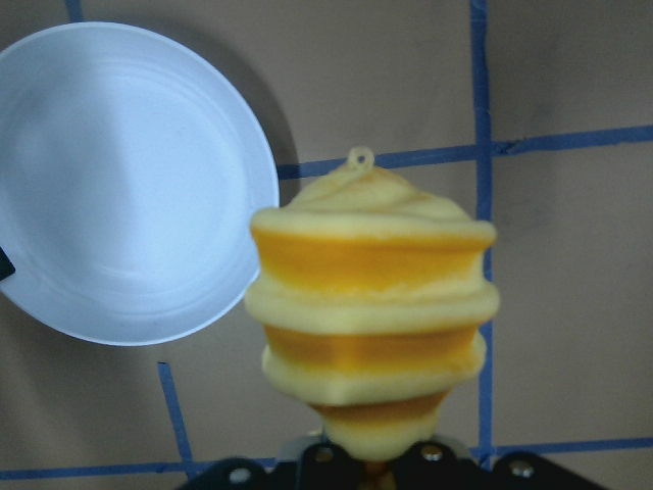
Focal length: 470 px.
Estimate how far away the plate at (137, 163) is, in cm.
30.5
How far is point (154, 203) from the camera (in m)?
0.328
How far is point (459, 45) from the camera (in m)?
0.287
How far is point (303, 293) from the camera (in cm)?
10.7
